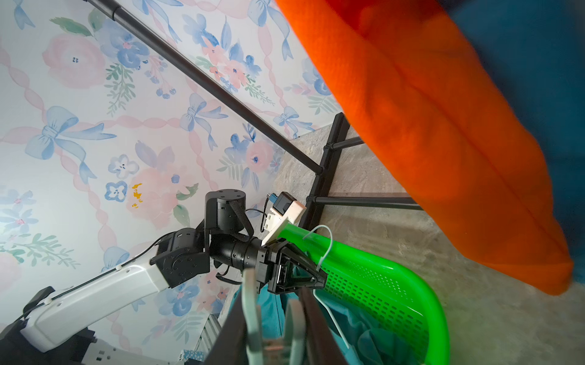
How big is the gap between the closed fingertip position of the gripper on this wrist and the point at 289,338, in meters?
0.024

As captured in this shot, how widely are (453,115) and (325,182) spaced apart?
455 mm

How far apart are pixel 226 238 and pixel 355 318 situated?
0.242 m

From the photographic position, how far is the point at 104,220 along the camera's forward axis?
60.8cm

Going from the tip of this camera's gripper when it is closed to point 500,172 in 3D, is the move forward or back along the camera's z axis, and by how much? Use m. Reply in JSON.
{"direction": "forward", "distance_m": 0.029}

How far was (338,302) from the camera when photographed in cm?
36.3

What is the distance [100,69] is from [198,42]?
0.306 m

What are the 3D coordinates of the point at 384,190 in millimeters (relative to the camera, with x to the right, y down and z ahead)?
(220, 16, 429)

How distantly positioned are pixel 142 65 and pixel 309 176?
663 millimetres

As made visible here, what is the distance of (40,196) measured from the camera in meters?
0.538

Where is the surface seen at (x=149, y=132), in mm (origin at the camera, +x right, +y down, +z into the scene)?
(-437, -159, 688)

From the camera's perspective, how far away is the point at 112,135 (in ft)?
2.069

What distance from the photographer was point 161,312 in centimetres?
68.9

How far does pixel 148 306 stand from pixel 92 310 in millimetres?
457

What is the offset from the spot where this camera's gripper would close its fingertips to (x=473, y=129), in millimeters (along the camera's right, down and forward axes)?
(104, -77, 15)

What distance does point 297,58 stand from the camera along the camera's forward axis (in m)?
0.567

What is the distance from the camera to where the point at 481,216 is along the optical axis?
14.1 cm

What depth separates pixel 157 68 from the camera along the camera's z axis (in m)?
0.718

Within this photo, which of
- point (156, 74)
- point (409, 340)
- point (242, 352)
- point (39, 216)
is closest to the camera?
point (242, 352)

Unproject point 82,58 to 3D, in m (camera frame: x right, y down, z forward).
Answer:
(-0.584, -0.344, 0.605)

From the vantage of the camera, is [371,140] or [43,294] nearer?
[371,140]

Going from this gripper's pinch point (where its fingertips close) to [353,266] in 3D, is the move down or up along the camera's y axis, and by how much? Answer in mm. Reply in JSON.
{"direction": "down", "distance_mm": 80}

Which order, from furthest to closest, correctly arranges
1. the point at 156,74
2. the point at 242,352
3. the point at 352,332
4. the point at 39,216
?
the point at 156,74, the point at 39,216, the point at 352,332, the point at 242,352

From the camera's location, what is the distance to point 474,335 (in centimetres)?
24.4

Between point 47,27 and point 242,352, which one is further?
point 47,27

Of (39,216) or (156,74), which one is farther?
(156,74)

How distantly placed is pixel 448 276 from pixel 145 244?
30.42 inches
